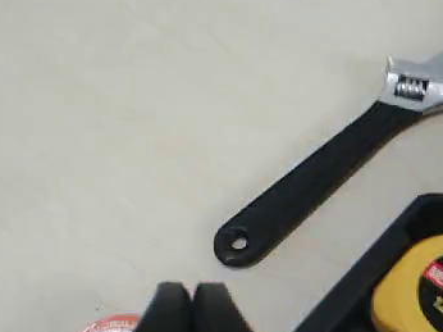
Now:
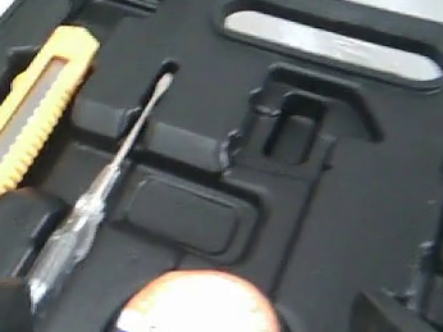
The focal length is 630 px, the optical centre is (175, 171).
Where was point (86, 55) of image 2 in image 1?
out of view
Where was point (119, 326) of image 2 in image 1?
out of view
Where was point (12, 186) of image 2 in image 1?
out of view
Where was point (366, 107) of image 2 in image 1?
out of view
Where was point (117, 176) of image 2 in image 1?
out of view
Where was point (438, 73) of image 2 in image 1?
out of view
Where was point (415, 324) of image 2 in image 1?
on the gripper
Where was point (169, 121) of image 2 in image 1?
out of view
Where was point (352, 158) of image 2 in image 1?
out of view
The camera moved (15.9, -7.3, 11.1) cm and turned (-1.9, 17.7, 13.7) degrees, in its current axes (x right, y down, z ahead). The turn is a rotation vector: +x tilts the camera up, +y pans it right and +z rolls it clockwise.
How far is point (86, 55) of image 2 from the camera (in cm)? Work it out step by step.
Same point in image 1: out of view, so can't triangulate
Depth by eye ≈ 26.9 cm
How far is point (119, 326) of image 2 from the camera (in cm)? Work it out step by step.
Same point in image 1: out of view, so can't triangulate
Depth by eye ≈ 18.2 cm
